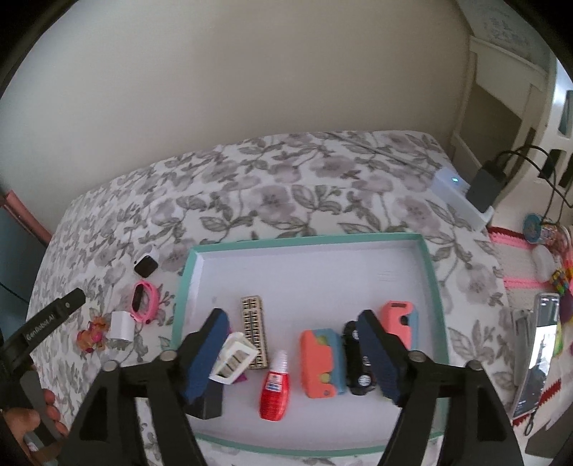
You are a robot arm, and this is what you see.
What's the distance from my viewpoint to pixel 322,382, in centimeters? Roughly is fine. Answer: 17 centimeters
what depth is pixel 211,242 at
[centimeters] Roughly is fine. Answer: 30 centimeters
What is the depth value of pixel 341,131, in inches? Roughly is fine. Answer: 16 inches
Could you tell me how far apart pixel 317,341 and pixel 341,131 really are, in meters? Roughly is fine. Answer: 0.40 meters
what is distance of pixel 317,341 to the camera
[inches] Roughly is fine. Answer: 8 inches
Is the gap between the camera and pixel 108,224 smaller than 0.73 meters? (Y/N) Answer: Y
